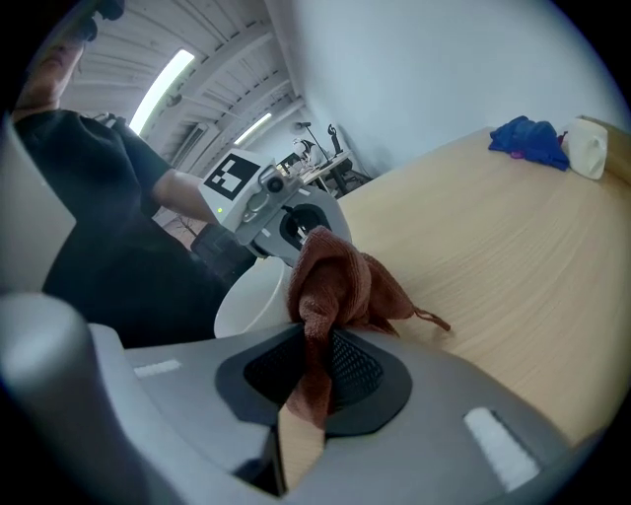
Query: Who's farther from the camera here, the point at (437,310) or the point at (356,220)?
A) the point at (356,220)
B) the point at (437,310)
Result: A)
Query: What's the z-distance of the brown cloth at (338,282) from the camera?
A) 0.02 m
B) 0.01 m
C) 0.05 m
D) 0.10 m
Result: D)
Query: Compute the depth of the point at (418,127) in camera coordinates.
A) 0.31 m
B) 1.47 m
C) 0.68 m
D) 3.21 m
Result: C)
Query: Work out which of the point at (282,187) and the point at (440,317) is closer to the camera.
A) the point at (282,187)
B) the point at (440,317)
Result: B)
Query: Distance from the point at (217,128) to the brown cloth at (338,282)?
A) 7.76 m
B) 13.34 m
C) 4.51 m
D) 22.94 m
Result: C)
Query: How far is the point at (356,220) from the point at (362,169)?
A) 2.60 m
B) 1.32 m
C) 10.00 m
D) 5.10 m
Result: A)
Query: Give the depth of the point at (217,128) relative to the camera.
A) 1.82 m
B) 2.55 m
Result: B)
Query: Camera distance of the point at (362,169)?
A) 21.05 m
B) 2.40 m
C) 10.20 m
D) 4.94 m
Result: B)
